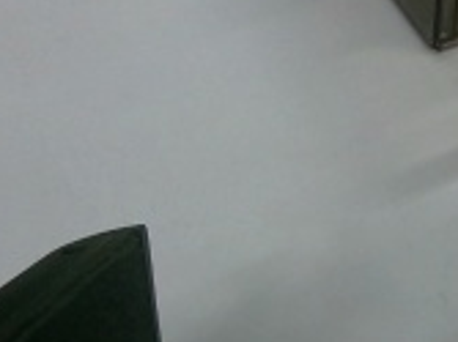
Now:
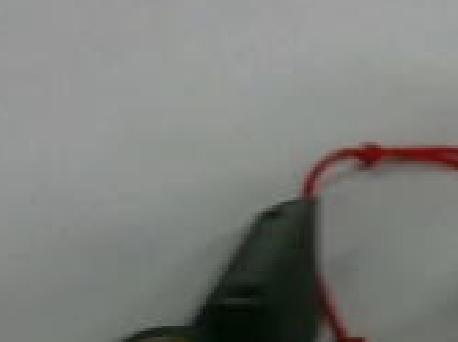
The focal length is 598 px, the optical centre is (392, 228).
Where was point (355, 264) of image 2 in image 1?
out of view
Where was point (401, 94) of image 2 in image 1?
out of view
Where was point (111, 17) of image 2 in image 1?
out of view
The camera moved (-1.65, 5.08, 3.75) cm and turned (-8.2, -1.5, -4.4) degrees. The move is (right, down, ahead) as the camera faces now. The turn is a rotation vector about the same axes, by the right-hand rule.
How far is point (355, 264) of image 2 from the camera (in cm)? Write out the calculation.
In image 1: out of view, so can't triangulate
Depth by eye ≈ 11.3 cm
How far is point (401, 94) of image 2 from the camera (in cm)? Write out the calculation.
In image 1: out of view, so can't triangulate
Depth by eye ≈ 12.6 cm
